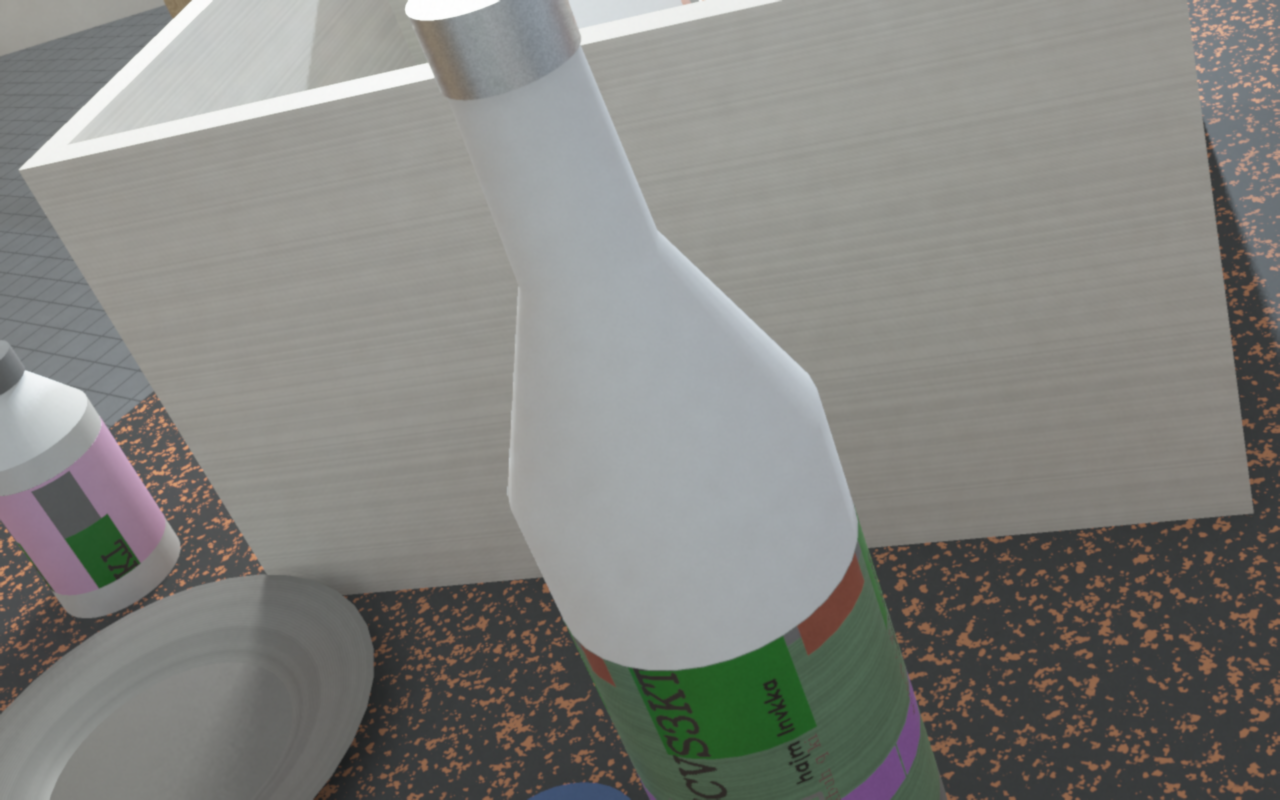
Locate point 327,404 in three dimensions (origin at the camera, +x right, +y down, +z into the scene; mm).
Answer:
(-121, 2, 602)

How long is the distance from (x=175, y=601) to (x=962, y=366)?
1.188ft

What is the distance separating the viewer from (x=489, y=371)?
1.884ft

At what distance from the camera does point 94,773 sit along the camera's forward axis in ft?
2.040

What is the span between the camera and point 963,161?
1.575 feet

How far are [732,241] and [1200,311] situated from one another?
152mm

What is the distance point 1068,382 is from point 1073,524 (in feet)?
0.212

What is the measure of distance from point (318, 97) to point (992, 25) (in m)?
0.222

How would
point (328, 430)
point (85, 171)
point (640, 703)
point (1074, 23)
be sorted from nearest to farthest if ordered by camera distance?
1. point (640, 703)
2. point (1074, 23)
3. point (85, 171)
4. point (328, 430)

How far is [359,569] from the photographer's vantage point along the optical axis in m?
0.659

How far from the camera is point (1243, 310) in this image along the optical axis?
631 millimetres

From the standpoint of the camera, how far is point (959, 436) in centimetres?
54.6

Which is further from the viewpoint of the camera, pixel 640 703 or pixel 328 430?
pixel 328 430

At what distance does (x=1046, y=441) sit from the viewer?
0.540m

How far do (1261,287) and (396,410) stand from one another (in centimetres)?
35.6

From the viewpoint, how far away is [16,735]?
643 millimetres

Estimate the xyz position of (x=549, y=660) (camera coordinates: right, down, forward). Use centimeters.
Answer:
(-3.5, 10.0, 59.5)

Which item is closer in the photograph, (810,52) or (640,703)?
(640,703)

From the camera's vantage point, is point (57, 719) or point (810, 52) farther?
point (57, 719)

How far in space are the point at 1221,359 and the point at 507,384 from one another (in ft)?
0.817

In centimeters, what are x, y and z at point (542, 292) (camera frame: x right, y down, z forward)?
(-2.0, -2.2, 32.1)

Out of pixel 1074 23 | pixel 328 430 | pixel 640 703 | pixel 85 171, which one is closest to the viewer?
pixel 640 703

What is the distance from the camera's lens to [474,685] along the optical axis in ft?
1.960
